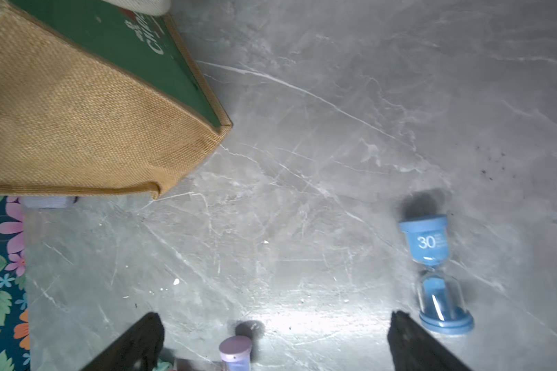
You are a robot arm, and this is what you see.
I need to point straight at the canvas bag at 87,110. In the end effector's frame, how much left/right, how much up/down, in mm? Aligning the claw with the canvas bag at 87,110 in the gripper's frame takes 169 millimeters left and 57 millimeters up.
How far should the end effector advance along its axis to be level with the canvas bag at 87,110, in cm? About 15.9 centimeters along the axis.
